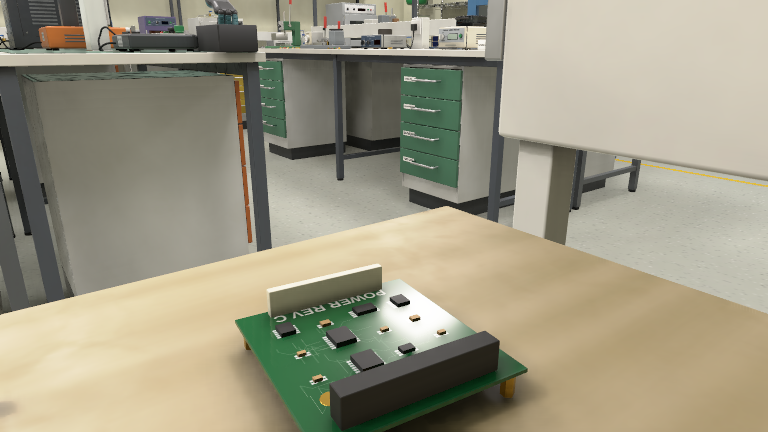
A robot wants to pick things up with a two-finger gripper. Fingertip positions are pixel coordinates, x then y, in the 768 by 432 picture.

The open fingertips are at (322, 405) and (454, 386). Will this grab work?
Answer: No

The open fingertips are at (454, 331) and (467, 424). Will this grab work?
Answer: Yes

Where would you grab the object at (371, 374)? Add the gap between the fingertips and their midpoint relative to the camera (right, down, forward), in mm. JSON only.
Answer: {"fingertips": [[313, 430], [502, 349]], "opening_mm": 85, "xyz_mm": [13, 62, 188]}

